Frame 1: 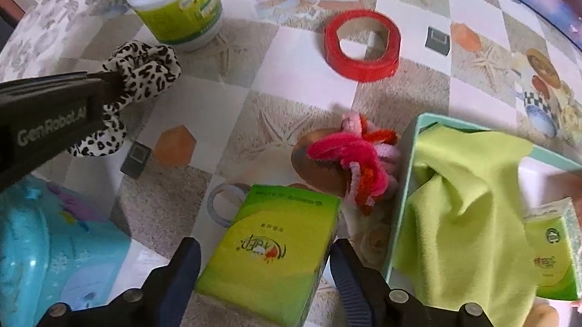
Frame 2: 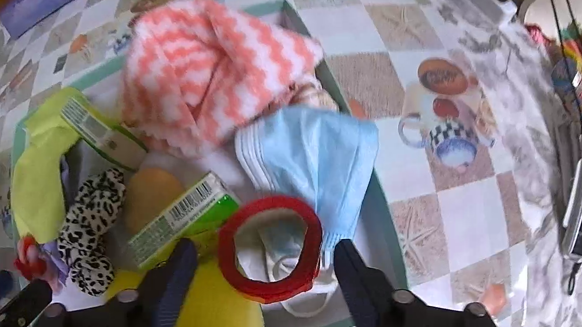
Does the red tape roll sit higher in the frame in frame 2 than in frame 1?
no

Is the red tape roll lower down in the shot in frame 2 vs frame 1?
yes

